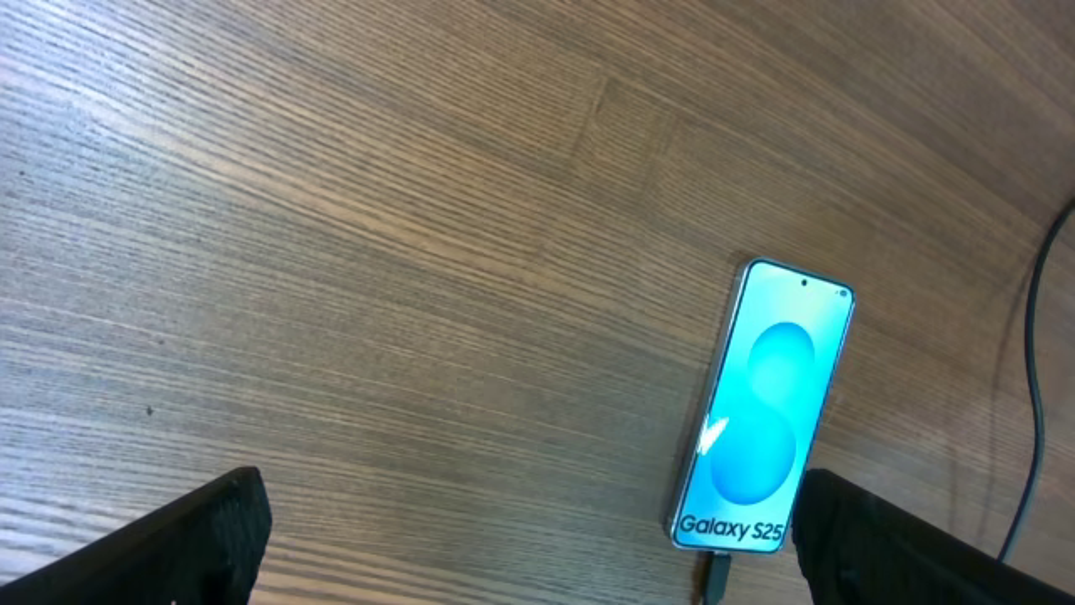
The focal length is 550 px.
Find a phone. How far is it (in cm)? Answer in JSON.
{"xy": [793, 308], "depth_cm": 26.6}
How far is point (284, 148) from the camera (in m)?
0.20
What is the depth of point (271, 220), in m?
0.20
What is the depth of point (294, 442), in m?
0.21
